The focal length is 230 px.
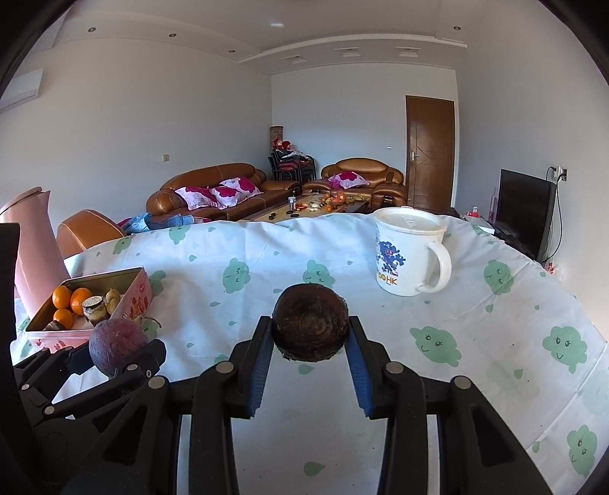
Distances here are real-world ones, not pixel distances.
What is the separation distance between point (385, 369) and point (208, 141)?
3652 millimetres

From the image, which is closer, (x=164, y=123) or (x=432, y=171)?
(x=164, y=123)

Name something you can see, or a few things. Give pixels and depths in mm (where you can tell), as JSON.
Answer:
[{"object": "stepped ceiling", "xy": [342, 50]}, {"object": "coffee table", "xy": [279, 211], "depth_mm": 1954}, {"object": "dark TV", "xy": [526, 207]}, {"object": "brown door", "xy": [430, 149], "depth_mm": 3368}]

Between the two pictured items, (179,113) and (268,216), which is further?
(179,113)

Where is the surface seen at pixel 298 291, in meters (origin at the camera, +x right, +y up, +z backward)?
(-0.005, -0.015, -0.116)

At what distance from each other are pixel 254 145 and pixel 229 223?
4.080m

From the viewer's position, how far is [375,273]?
34.6cm

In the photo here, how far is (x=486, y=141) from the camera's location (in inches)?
74.49

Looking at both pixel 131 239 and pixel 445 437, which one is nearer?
pixel 445 437

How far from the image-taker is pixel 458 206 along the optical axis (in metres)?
3.338

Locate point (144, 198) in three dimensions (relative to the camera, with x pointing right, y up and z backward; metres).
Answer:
(-1.908, 0.740, -2.187)

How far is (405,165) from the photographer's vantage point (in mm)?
3627

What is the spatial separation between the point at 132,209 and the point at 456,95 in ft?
16.981

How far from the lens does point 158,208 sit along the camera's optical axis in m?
2.117

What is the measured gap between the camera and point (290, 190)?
3399mm

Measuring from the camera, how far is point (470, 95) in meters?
2.103

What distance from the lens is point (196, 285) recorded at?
32.4cm

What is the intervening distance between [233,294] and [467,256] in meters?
0.360
